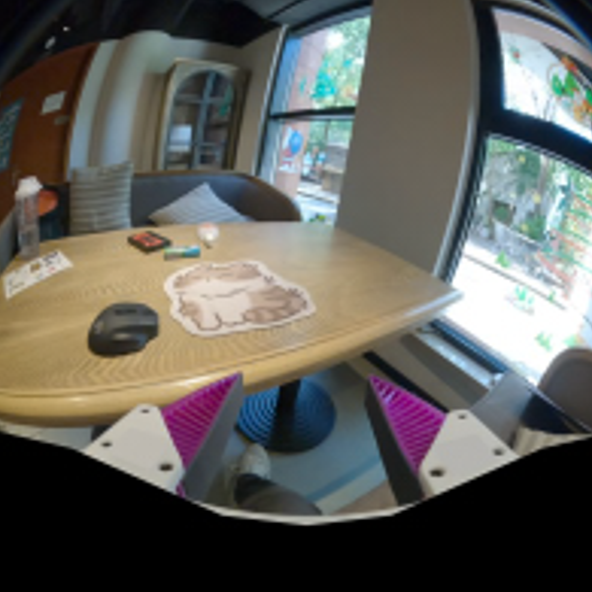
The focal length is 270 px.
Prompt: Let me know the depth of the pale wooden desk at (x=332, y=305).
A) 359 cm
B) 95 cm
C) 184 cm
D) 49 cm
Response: D

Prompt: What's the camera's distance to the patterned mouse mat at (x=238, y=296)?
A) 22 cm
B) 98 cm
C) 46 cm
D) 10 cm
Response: C

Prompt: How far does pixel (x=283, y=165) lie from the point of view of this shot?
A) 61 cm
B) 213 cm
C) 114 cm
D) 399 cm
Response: B

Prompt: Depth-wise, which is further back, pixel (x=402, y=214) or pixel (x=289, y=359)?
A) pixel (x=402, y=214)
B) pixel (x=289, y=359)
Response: A

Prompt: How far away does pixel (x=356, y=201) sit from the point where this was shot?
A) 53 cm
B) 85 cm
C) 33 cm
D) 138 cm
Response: D

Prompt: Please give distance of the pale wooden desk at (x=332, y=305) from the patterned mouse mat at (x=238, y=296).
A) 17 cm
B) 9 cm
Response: A

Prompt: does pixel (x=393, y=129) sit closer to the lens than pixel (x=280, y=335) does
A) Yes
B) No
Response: B

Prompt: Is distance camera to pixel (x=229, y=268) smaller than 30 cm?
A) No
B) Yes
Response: A

